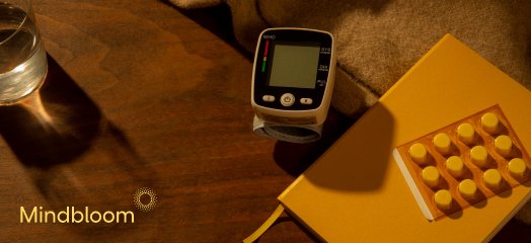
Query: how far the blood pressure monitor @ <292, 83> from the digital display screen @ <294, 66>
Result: 1.7 centimeters
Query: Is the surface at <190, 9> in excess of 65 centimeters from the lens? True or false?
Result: true
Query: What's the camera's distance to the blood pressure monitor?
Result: 89.4 centimeters
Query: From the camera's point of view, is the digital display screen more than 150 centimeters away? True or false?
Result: false
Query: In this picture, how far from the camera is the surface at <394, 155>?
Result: 89.5 centimeters
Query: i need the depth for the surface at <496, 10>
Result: 94.9 centimeters
